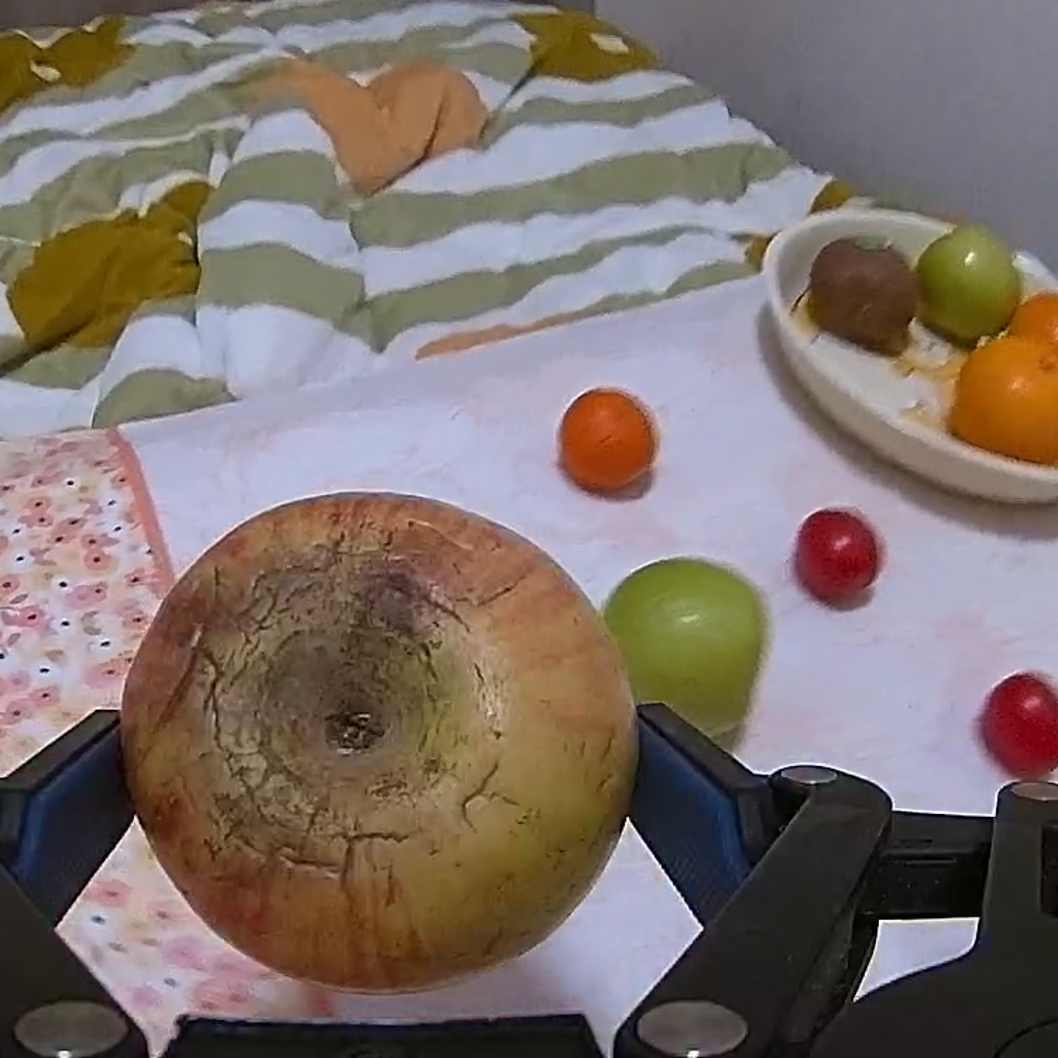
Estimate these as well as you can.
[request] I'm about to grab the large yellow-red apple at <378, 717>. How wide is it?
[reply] Looks like 0.065 metres.
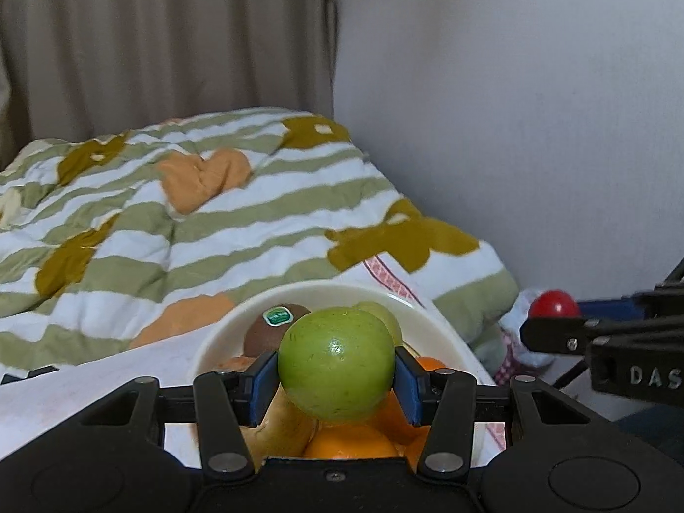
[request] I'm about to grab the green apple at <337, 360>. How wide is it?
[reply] Looks like 0.045 metres.
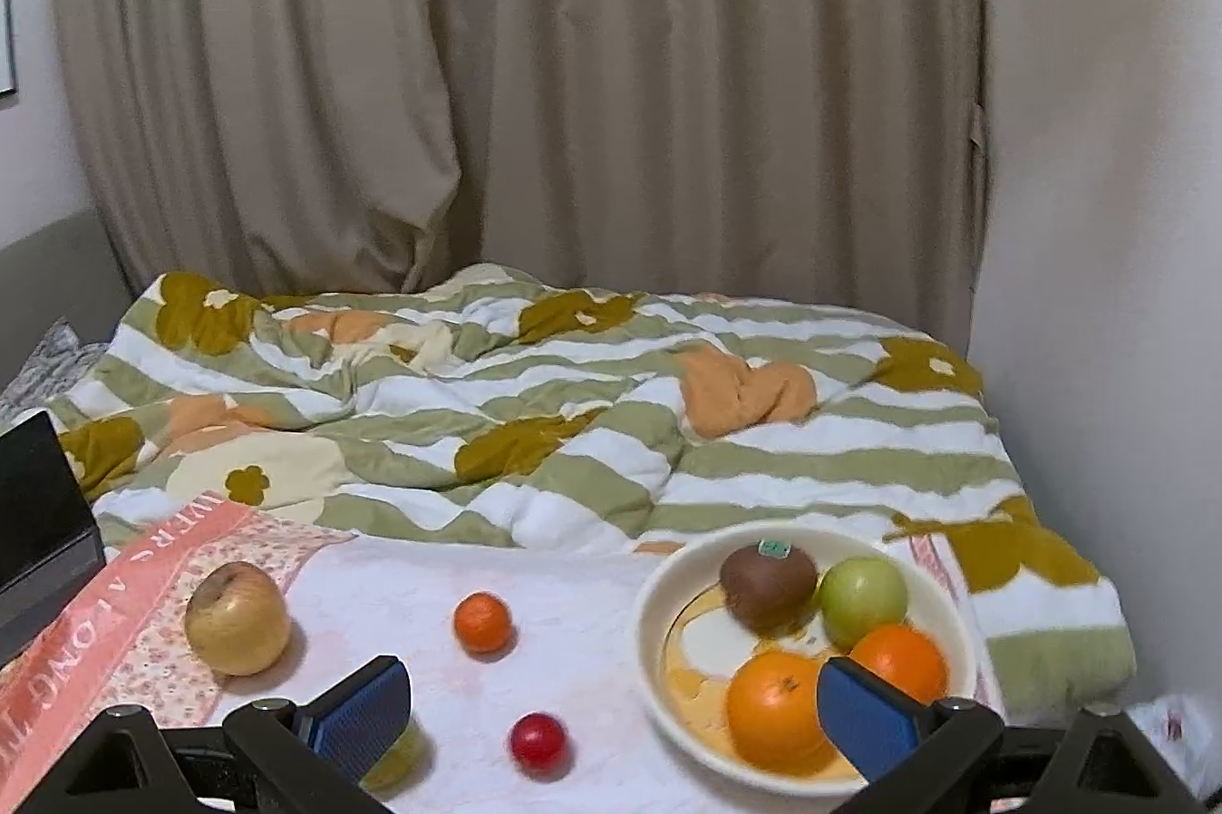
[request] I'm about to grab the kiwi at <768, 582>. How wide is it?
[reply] Looks like 0.058 metres.
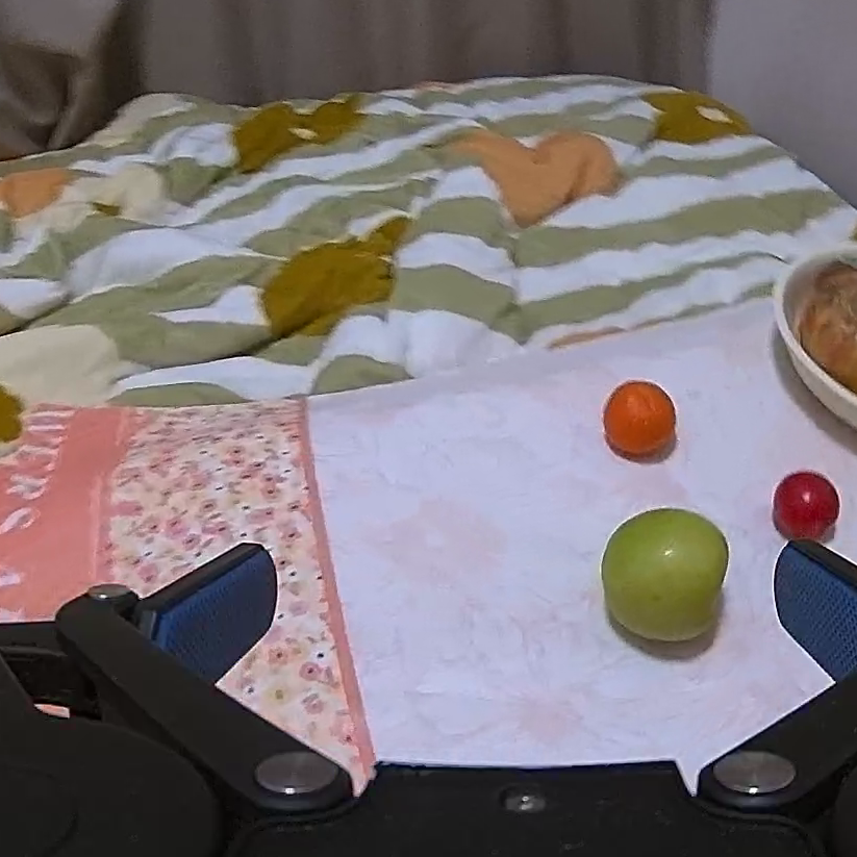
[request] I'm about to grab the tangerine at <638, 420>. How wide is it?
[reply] Looks like 0.035 metres.
